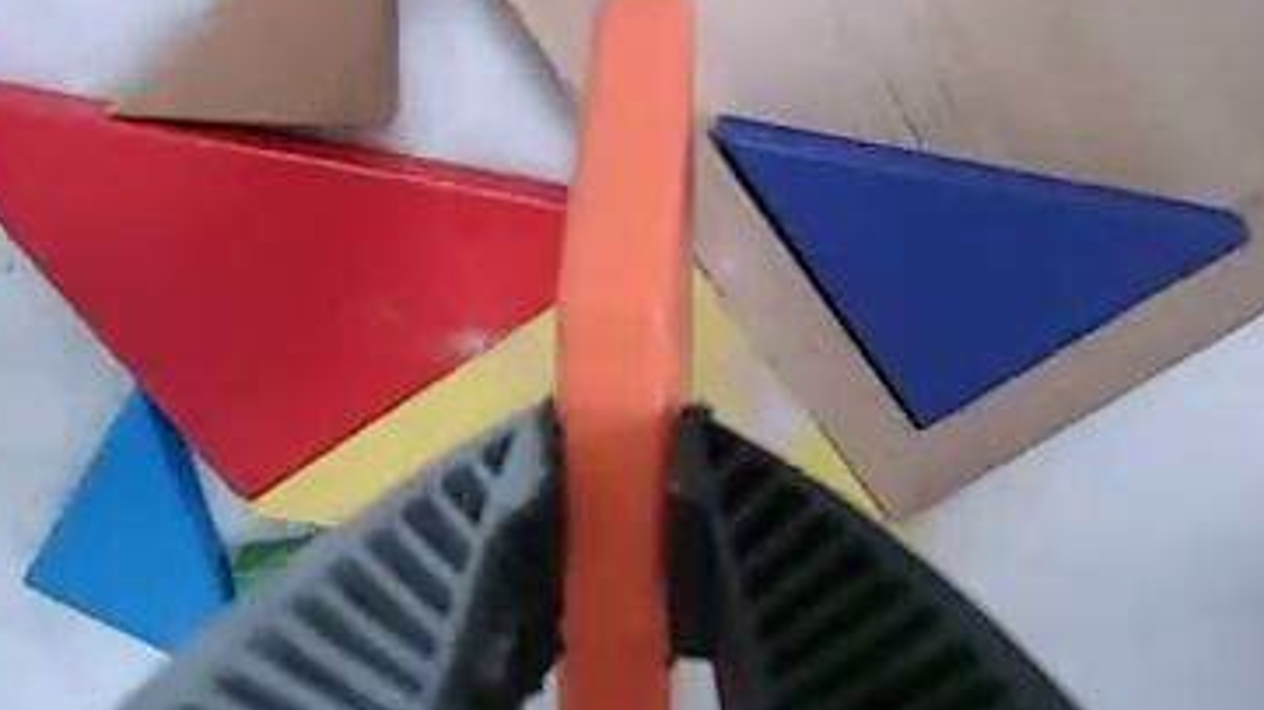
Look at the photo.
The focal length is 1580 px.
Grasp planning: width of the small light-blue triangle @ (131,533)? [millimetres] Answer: ~24 mm
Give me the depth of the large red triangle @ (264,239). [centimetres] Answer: ~19.9 cm
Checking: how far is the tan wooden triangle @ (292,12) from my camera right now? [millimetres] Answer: ~192 mm
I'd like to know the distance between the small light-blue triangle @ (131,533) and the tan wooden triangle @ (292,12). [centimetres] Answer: ~7.6 cm
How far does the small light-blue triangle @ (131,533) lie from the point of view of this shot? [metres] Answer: ~0.214 m
